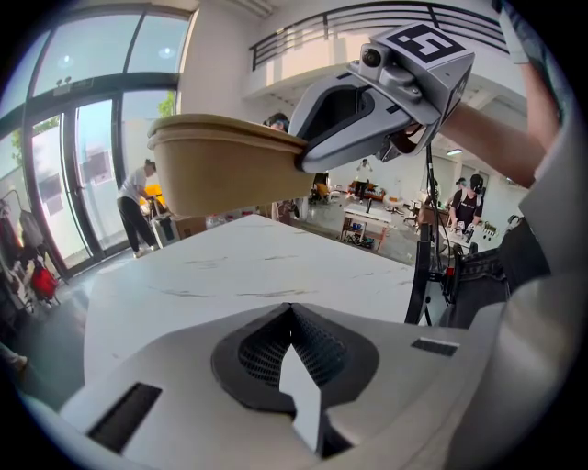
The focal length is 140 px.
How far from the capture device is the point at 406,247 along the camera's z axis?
267.4 cm

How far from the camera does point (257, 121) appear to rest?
249.7cm

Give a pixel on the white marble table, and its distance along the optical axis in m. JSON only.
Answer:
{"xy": [276, 271], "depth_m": 0.326}

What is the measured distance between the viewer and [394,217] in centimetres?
430.2

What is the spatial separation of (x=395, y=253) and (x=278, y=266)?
3072 millimetres

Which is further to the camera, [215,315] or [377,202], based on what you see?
[377,202]

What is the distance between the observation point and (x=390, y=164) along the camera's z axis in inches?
193.92

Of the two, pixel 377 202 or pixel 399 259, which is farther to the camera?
pixel 377 202

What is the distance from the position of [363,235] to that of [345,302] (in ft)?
6.582

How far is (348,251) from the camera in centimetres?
39.9

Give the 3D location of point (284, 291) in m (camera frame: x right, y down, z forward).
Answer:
(-0.014, 0.123, 0.273)

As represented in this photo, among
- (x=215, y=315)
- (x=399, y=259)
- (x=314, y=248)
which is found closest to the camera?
(x=215, y=315)

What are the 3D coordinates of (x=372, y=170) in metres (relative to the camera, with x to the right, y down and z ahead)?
(3.739, -2.855, 5.530)

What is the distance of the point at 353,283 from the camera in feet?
0.951

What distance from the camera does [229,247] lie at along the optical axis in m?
0.414

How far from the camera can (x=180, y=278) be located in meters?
0.281

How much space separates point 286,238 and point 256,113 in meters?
3.295

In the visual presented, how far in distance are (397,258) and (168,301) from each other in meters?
3.186
